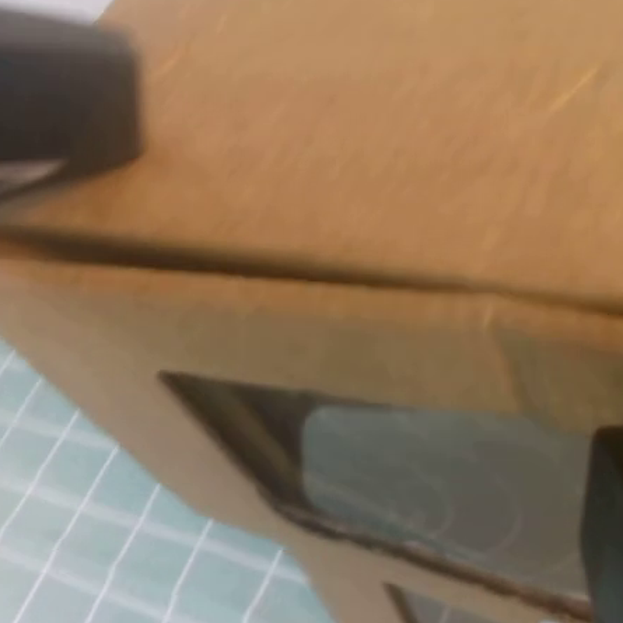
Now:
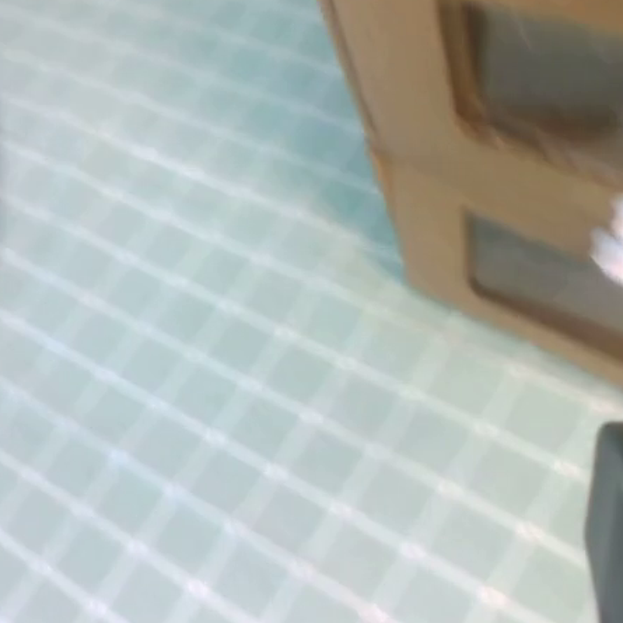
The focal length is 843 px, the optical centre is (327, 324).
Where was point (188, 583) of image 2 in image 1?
out of view
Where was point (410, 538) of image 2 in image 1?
out of view
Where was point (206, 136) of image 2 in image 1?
[117, 452]
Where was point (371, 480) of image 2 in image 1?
out of view
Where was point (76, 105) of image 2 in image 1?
out of view
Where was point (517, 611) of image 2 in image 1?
out of view
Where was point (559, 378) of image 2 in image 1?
out of view
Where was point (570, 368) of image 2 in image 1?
out of view
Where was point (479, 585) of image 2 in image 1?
out of view
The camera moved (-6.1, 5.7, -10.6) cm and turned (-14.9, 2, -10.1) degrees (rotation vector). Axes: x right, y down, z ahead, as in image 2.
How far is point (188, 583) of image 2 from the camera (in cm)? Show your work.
Same point in image 1: out of view, so can't triangulate
Estimated depth ≈ 48.7 cm
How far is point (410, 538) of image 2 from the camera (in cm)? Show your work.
Same point in image 1: out of view, so can't triangulate
Estimated depth ≈ 46.5 cm
